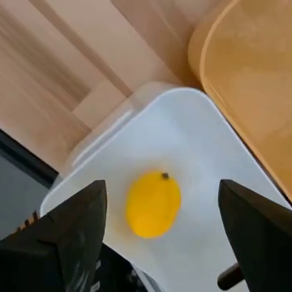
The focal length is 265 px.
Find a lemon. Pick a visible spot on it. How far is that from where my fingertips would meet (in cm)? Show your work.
Where the fingertips would meet: pixel (165, 192), depth ≈ 10.9 cm
Lemon: pixel (152, 202), depth ≈ 23.6 cm
Forward = object depth − fingertip depth = 23.6 − 10.9 = 12.7 cm
Right of the fingertips ≈ 0.1 cm
Down from the fingertips ≈ 3.1 cm
Total distance = √(forward² + right² + down²) = √(12.7² + 0.1² + 3.1²) = 13.1 cm
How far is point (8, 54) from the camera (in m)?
0.21
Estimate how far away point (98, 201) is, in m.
0.09
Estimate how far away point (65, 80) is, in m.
0.22
